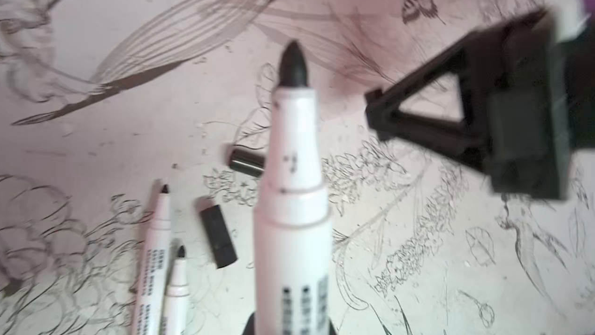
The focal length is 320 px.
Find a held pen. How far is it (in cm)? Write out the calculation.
Location: (293, 218)
Edges: (253, 240), (331, 240)
Apparent size = 331 - 253 = 78 px
Actual size ≈ 1.5 cm
Depth = focal length · actual size / apparent size = 320 · 1.5 / 78 = 6.2 cm
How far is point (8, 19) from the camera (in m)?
0.171
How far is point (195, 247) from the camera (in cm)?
19.5
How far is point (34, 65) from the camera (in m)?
0.174
